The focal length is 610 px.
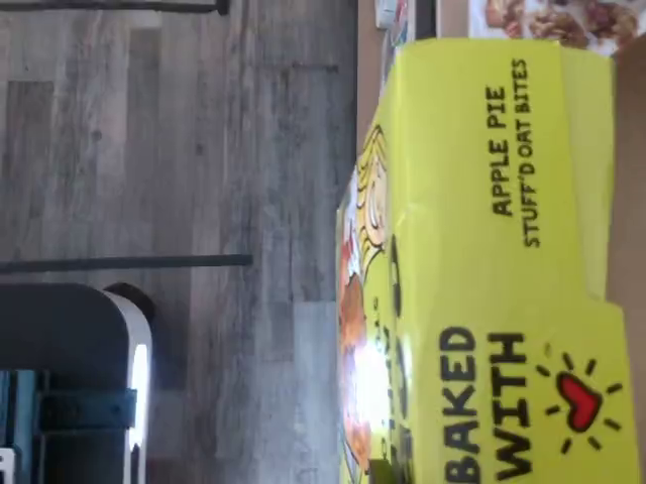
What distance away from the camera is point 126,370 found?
2.180 ft

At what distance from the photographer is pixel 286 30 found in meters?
1.101

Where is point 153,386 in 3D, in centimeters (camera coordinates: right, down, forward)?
(-28.8, 21.6, 98.9)

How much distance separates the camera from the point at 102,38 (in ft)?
3.593

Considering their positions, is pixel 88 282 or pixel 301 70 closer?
pixel 88 282

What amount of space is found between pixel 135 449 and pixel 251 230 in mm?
441

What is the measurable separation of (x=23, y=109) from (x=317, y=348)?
65.8 centimetres

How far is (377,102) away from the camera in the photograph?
101.0 cm

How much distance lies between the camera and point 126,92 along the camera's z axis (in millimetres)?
1078

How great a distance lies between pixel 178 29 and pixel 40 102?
272 millimetres

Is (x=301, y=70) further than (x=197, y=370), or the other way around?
(x=301, y=70)

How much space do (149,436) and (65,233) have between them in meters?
0.365

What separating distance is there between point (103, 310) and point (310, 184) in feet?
1.548

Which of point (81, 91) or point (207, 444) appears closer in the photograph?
point (207, 444)

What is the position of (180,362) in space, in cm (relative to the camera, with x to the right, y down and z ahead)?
(-24.8, 17.9, 99.7)

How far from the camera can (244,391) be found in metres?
0.991

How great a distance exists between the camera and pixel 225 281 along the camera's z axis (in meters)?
1.021

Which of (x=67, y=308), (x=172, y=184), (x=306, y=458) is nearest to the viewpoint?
(x=67, y=308)

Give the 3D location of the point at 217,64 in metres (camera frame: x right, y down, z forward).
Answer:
(-0.203, -0.337, 1.089)

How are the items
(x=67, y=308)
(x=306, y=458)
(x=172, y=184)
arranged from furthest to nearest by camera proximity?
(x=172, y=184) → (x=306, y=458) → (x=67, y=308)

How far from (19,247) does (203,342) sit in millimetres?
346

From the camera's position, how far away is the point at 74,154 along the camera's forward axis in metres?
1.055

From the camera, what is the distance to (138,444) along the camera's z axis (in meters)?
0.700
